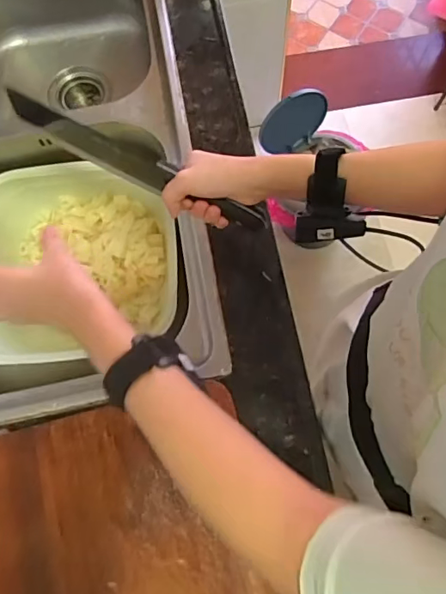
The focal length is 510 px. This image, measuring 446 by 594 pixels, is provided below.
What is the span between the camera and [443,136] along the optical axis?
1.483m

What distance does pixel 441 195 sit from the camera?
0.426 m

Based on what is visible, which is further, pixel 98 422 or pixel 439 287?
pixel 98 422

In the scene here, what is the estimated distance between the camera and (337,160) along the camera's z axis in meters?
0.441

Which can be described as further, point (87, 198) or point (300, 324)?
point (300, 324)

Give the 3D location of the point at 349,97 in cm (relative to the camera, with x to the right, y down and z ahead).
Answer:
(46.0, -72.8, 172.1)

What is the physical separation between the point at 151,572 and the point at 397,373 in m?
0.310

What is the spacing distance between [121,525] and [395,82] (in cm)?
169.4

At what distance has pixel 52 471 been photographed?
54.0 cm

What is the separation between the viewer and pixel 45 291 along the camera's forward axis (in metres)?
0.420

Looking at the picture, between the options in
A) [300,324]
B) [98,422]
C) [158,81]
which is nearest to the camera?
[98,422]

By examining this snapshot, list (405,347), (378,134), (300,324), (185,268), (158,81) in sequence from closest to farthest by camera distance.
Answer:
1. (405,347)
2. (185,268)
3. (158,81)
4. (300,324)
5. (378,134)

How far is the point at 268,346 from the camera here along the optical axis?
591 millimetres

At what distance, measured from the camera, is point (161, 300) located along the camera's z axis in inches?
30.85

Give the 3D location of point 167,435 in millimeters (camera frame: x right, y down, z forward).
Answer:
(-34, 86, 355)

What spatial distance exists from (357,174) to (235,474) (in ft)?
0.881

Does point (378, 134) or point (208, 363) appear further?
point (378, 134)

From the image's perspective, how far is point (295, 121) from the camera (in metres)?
1.127

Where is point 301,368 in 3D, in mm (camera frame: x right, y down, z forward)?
(90, 75, 589)

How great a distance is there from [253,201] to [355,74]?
56.70 inches

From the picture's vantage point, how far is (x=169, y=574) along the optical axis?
524mm

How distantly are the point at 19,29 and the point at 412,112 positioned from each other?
117.5 centimetres

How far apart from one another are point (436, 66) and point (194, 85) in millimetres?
1387
